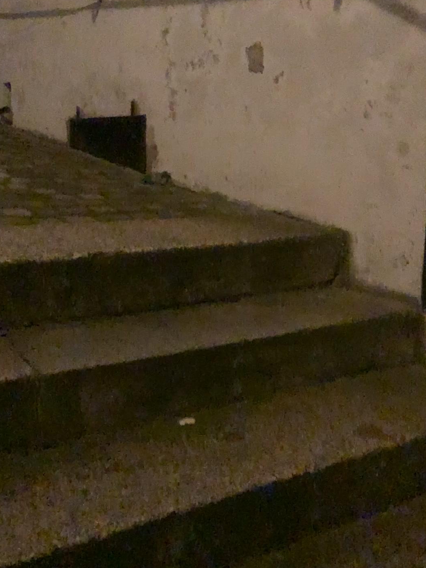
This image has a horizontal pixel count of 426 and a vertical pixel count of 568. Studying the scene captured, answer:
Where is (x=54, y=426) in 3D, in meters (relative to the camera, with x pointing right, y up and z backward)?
(-0.32, -0.28, -1.29)

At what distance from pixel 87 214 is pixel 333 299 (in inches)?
31.1

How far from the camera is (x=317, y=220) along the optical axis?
2039 mm

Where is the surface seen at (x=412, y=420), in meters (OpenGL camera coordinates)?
(0.46, -0.31, -1.47)

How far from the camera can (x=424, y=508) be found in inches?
55.2

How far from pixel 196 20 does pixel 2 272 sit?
147 cm

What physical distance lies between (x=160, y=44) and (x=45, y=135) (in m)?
1.33

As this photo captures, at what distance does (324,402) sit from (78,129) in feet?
7.63

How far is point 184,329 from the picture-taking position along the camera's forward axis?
1547mm

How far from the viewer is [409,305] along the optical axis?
5.86ft

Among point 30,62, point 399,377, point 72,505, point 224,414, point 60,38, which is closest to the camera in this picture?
point 72,505

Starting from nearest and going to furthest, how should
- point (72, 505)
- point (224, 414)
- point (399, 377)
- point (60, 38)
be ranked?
point (72, 505), point (224, 414), point (399, 377), point (60, 38)

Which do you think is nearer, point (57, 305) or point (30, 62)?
point (57, 305)

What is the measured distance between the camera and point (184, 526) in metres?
1.12

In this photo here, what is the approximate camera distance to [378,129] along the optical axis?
181 centimetres

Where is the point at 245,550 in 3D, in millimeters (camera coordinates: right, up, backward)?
(61, -505, -1208)

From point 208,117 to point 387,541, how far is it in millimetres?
1698

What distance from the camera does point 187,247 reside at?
1.70 m

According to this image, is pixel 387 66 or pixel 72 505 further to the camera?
pixel 387 66

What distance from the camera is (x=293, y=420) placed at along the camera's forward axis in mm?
1449

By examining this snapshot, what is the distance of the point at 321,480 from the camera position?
1.28 metres

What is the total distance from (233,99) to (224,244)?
803 millimetres

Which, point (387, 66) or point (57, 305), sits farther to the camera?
point (387, 66)
